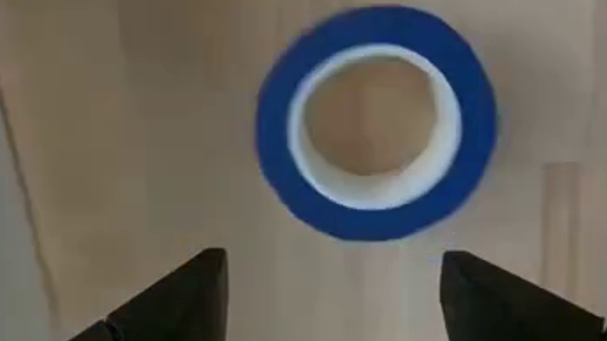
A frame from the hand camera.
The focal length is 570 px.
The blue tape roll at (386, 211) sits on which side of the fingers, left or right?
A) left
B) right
B) right
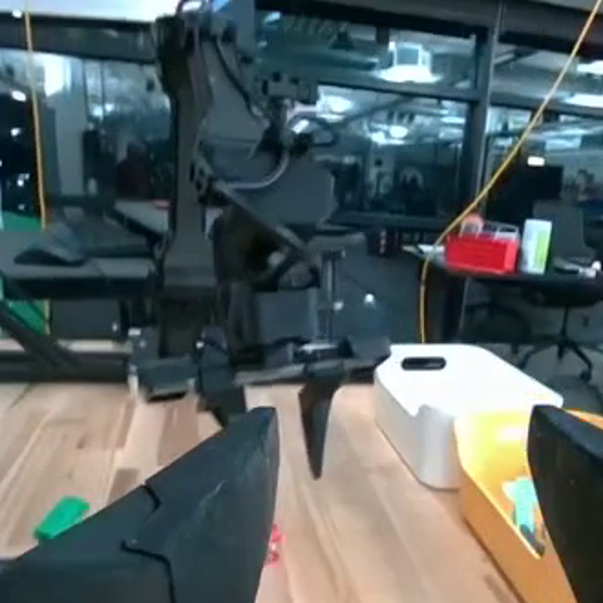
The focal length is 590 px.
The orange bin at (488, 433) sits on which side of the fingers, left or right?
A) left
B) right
B) right
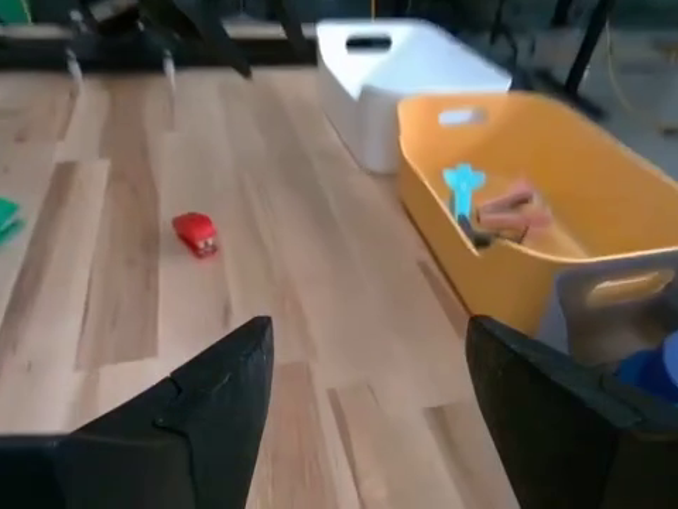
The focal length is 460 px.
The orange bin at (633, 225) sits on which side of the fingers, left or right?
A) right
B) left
A) right
